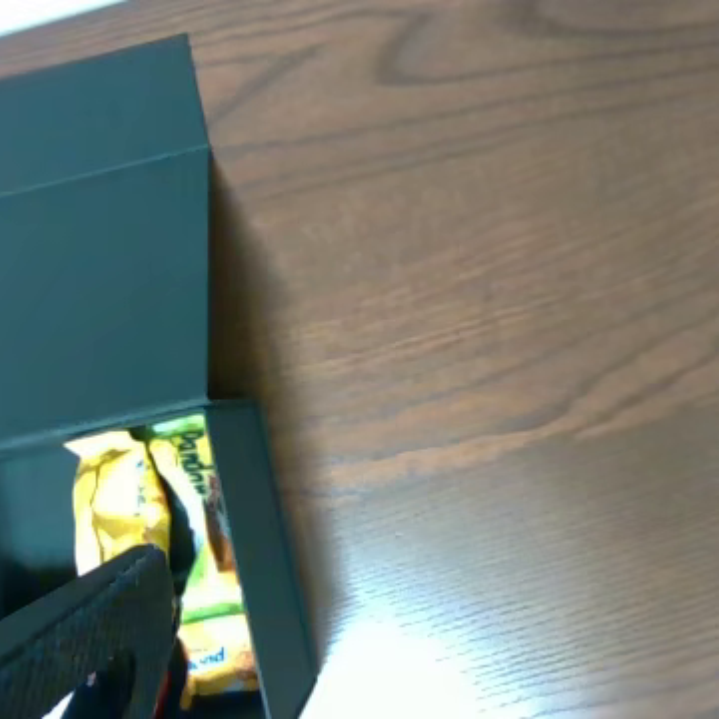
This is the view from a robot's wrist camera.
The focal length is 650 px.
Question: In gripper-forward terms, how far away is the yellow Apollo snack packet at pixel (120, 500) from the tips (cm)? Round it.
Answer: roughly 23 centimetres

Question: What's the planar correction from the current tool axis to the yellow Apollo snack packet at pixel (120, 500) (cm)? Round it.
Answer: left: 19 centimetres; down: 16 centimetres

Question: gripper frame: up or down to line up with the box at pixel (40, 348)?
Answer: down

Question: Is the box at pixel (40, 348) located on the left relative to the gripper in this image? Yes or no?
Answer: yes

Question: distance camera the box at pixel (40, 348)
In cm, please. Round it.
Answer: roughly 35 centimetres

